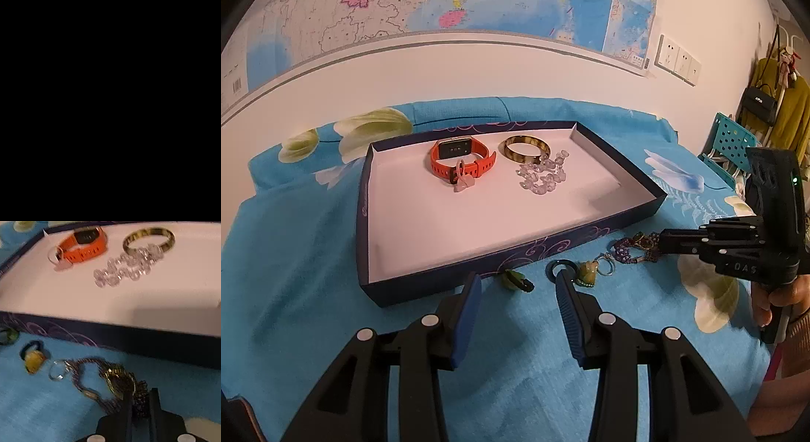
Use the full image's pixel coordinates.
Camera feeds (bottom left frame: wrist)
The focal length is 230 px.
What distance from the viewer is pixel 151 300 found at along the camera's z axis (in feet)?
0.620

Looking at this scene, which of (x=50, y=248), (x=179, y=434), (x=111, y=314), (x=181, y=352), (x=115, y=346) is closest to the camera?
(x=179, y=434)

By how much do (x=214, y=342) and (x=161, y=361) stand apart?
0.043 meters

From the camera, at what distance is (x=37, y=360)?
0.174m

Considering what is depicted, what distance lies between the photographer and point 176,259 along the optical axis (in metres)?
0.219

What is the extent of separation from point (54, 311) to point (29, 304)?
0.045 m

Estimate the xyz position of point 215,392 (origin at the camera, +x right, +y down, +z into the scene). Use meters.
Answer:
(0.062, 0.036, 0.121)

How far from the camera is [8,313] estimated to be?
0.644 ft

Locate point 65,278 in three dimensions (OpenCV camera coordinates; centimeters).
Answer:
(-5.4, -6.2, 25.9)

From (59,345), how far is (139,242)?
15.9 cm

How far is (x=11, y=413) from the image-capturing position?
15.7 centimetres

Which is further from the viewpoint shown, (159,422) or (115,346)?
(115,346)

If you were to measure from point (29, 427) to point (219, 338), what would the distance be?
13.6cm

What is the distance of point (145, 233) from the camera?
0.879ft

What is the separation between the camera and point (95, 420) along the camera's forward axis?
5.27 inches

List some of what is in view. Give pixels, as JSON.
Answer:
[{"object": "small clear ring", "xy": [58, 372]}, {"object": "dark beaded bracelet", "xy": [99, 381]}]

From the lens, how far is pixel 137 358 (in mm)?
154
